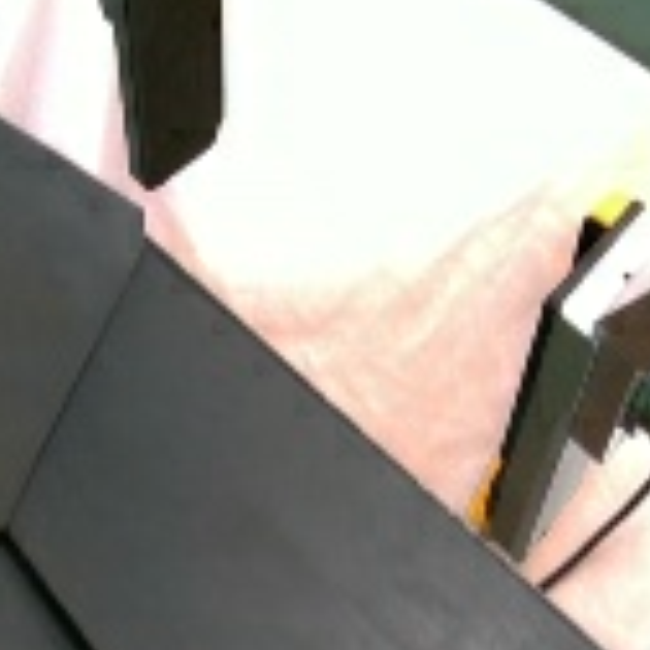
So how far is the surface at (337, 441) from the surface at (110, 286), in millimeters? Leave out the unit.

196

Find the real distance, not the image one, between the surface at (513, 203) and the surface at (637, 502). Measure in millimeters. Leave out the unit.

175

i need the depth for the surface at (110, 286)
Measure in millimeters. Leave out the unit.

591

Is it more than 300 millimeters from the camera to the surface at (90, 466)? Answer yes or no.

Yes.

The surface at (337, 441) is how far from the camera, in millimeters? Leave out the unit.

520

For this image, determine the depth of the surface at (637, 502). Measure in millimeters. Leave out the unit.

521

